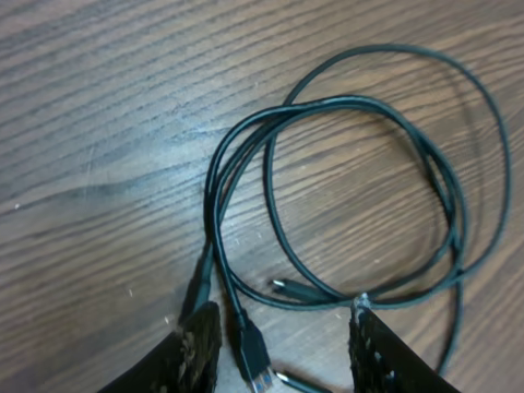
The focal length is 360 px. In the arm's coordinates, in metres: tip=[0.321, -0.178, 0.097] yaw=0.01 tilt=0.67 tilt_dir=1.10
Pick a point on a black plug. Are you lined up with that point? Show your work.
Black plug: at (249, 345)
Spot straight below the gripper: (223, 282)
Offset right in the picture ~ 0.015 m
Offset up in the picture ~ -0.032 m
Picture right, in the arm's axes = (cos(yaw), sin(yaw)) = (cos(0.01), sin(0.01)) = (1.000, 0.010)
Picture up, in the arm's axes = (-sin(yaw), cos(yaw)) = (-0.010, 1.000)
Move = offset right * picture right + offset up * picture up = 0.015 * (1.000, 0.010) + (-0.032) * (-0.010, 1.000) = (0.015, -0.032) m
New position = tip + move = (0.321, -0.178) + (0.015, -0.032) = (0.336, -0.210) m
Length of the move = sqrt(0.015**2 + (-0.032)**2) = 0.035 m
Lined up (within 0.02 m)? 0.035 >= 0.02, so no
